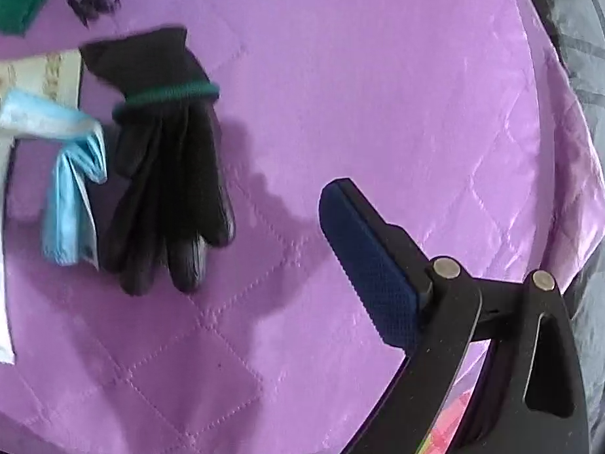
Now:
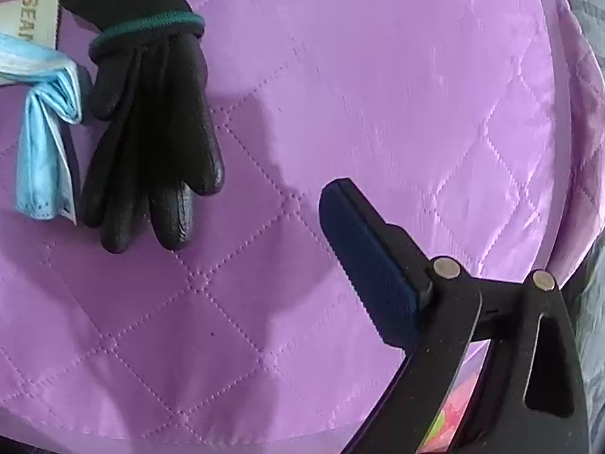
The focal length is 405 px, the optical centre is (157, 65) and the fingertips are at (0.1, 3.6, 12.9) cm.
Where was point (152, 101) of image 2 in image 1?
[172, 162]
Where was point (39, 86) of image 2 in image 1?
[69, 146]
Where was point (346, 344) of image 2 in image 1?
[339, 374]
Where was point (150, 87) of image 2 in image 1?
[170, 150]
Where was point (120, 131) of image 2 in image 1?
[141, 189]
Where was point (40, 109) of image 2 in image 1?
[70, 168]
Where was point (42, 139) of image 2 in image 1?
[70, 194]
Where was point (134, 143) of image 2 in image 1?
[155, 200]
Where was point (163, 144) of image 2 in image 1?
[180, 201]
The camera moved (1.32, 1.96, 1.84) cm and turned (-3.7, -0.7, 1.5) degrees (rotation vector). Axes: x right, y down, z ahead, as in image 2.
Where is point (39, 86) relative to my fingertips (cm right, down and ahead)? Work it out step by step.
Same point in image 1: (69, 146)
Lens distortion: small
Corrected for the turn = (69, 146) rotated by (3.7, 0.7, -1.5) degrees = (77, 121)
Parallax in x = 77 - 39 = 38 px
Pixels from centre = 77 - 157 = -80 px
Depth = (focal length * move right - pixels from centre * move ahead) / parallax = (405 * 1.32 - (-80) * 1.84) / 38 = (534.6 - (-147.2)) / 38 = 681.8 / 38 = 17.9 cm
Right of the camera ≈ -5.4 cm
Down from the camera ≈ 0.9 cm
Offset = (right, down, depth) - fingertips = (-5.4, 0.9, 17.9) - (0.1, 3.6, 12.9) = (-5.5, -2.7, 5.0) cm
Would the fingertips close on that exact spot? no
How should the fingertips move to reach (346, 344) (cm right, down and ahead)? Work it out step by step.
Same point in image 1: (339, 374)
Lens distortion: too large to triangulate
Depth by eye ≈ 15.7 cm
Right of the camera ≈ 9.9 cm
Down from the camera ≈ 14.6 cm
Offset = (right, down, depth) - fingertips = (9.9, 14.6, 15.7) - (0.1, 3.6, 12.9) = (9.8, 11.0, 2.8) cm
Would the fingertips close on that exact spot? no
